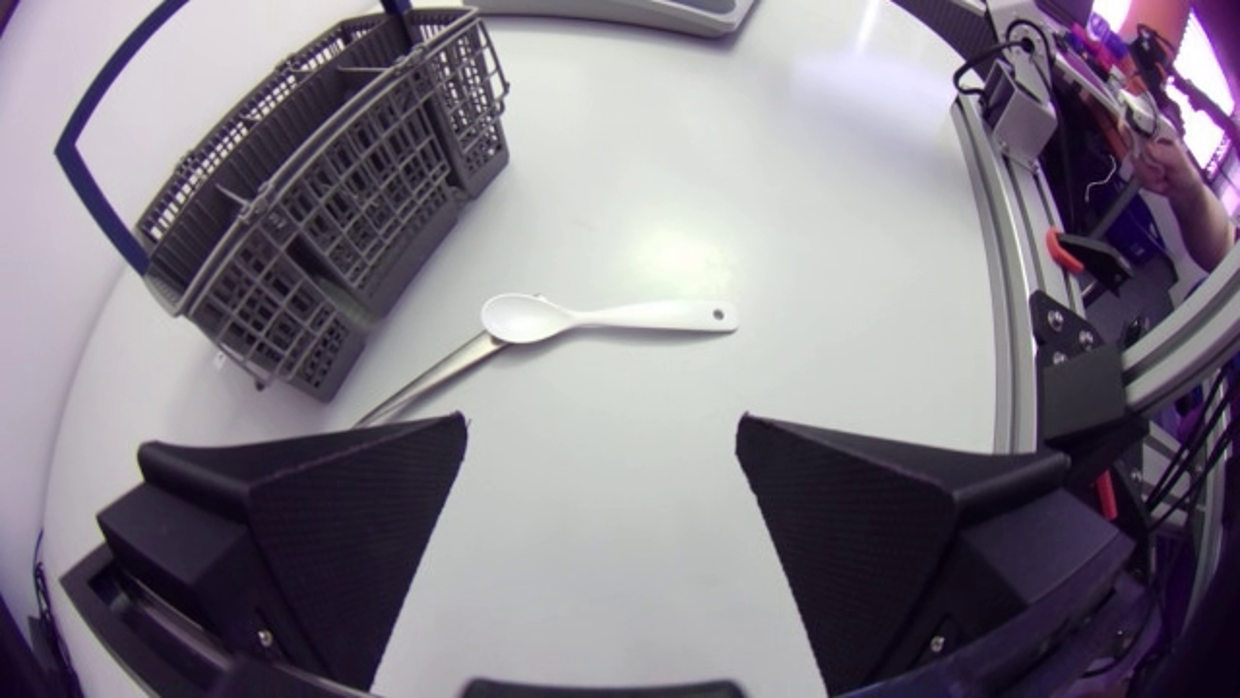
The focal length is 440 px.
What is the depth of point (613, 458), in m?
0.20
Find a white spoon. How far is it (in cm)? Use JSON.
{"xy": [524, 318], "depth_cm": 22.1}
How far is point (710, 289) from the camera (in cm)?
23.5
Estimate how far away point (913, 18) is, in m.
0.46
